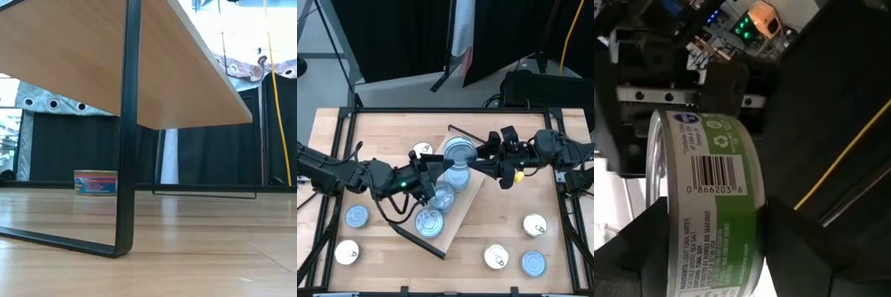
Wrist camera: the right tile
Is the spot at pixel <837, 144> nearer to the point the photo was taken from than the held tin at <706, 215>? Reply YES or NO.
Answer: NO
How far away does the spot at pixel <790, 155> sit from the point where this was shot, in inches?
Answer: 68.3 inches
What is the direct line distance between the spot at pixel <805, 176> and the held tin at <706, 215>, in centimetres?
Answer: 165.6 centimetres
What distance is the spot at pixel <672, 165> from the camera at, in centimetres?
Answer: 9.1 centimetres
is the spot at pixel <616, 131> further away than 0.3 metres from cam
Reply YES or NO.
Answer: NO
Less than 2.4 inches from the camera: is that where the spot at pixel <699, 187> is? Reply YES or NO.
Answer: NO
